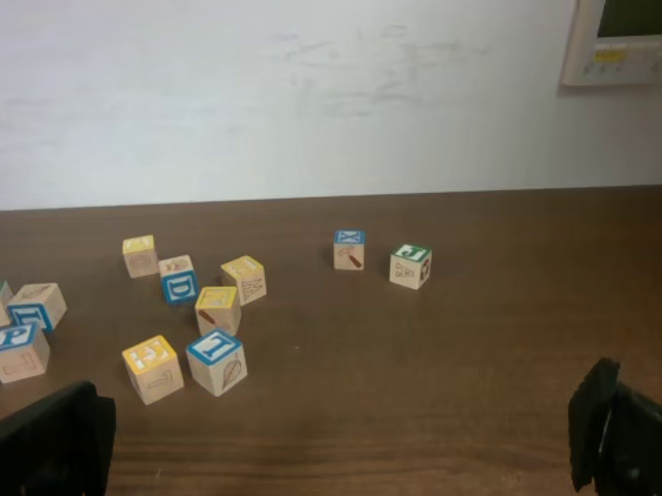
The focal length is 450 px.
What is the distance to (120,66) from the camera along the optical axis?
0.548 metres

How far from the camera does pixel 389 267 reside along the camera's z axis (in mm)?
452

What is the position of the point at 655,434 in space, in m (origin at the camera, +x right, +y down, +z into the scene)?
(0.052, 0.030, 0.072)

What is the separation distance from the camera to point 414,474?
27.3 cm

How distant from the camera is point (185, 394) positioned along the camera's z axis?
32.7 centimetres

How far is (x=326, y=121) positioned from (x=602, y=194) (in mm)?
413

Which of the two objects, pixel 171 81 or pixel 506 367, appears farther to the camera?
pixel 171 81

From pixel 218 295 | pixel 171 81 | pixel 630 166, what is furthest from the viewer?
pixel 630 166

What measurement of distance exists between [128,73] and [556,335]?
560 millimetres

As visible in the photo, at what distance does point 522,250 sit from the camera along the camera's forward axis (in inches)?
20.22

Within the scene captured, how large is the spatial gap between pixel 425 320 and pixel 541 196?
14.12 inches

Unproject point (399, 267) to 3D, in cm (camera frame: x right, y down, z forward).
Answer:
(6.7, 2.0, 44.5)

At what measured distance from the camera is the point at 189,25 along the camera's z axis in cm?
53.1

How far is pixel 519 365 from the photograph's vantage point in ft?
1.157

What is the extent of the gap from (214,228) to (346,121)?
0.743 ft

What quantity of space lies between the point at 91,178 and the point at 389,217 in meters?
0.417

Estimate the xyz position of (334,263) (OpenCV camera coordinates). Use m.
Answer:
(0.003, 0.017, 0.491)

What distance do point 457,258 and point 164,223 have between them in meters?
0.371

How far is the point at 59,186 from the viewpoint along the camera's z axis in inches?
24.34

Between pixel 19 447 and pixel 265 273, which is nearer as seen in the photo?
pixel 19 447

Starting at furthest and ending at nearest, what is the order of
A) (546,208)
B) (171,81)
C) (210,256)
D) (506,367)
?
(546,208) → (171,81) → (210,256) → (506,367)

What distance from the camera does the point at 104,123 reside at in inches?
22.81
